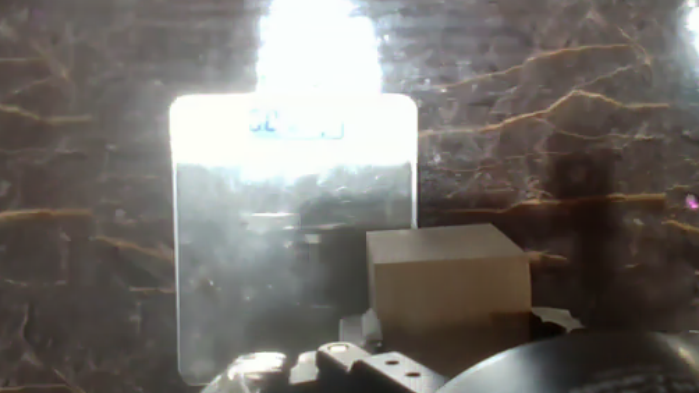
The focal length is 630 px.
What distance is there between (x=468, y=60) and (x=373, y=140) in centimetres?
5.3

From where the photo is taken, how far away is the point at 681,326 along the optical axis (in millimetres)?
285

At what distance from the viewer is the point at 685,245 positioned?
28.1cm

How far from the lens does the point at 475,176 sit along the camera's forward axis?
0.277 metres

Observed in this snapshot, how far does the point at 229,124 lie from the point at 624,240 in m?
0.181

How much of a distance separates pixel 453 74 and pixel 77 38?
163 millimetres

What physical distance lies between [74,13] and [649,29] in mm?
246

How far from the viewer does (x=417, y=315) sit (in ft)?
0.588

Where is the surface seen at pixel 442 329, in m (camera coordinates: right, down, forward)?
(0.026, 0.038, 0.179)

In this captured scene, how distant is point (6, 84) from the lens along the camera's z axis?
10.70 inches

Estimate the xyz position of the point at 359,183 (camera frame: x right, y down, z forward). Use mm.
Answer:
(4, -6, 269)

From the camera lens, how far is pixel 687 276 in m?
0.283

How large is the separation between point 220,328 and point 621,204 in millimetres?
186

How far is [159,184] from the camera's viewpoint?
277 mm

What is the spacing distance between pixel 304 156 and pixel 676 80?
16.3 centimetres

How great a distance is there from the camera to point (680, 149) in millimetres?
277

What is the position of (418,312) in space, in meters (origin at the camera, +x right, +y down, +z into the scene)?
(0.019, 0.033, 0.179)

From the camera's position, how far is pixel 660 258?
282 mm
